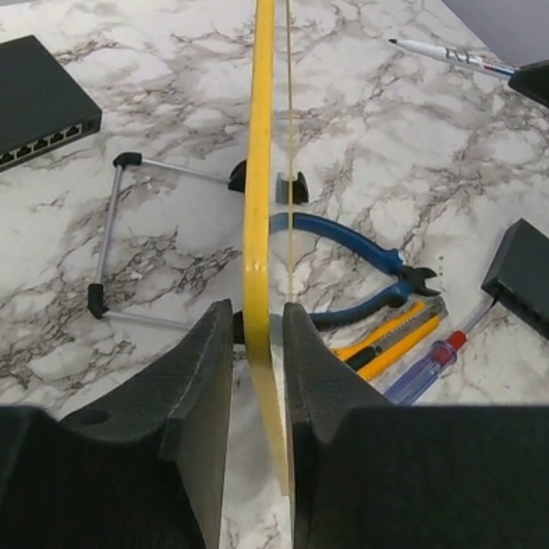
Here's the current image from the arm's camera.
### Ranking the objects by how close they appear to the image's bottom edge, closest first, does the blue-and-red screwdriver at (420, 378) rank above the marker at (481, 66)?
yes

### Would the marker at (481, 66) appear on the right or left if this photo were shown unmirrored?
right

